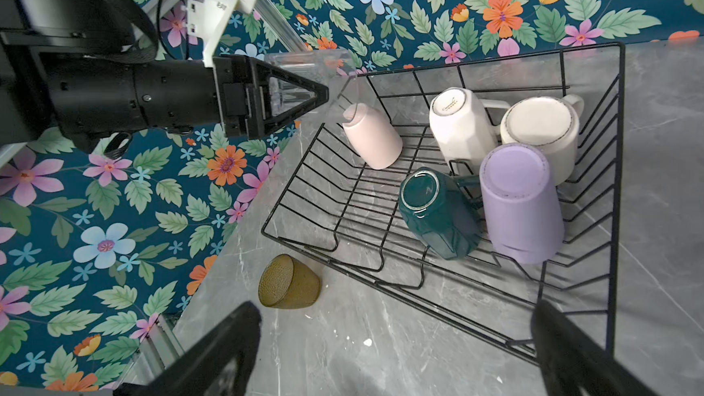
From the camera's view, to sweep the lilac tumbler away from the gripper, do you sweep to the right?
yes
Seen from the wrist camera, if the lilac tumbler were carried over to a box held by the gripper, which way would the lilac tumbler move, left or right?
left
